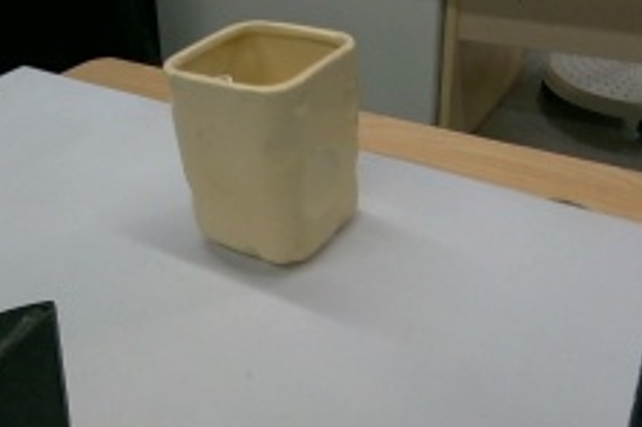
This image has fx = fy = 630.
Prompt: Exceeds 48 millimeters in width: the cup?
Response: yes

Prompt: What would a ruler say the cup is, lengthwise (millimeters)?
Response: Maybe 134 millimeters.

Prompt: Tell me the distance from the viewpoint to the cup. Answer in millimeters.
Response: 317 millimeters.

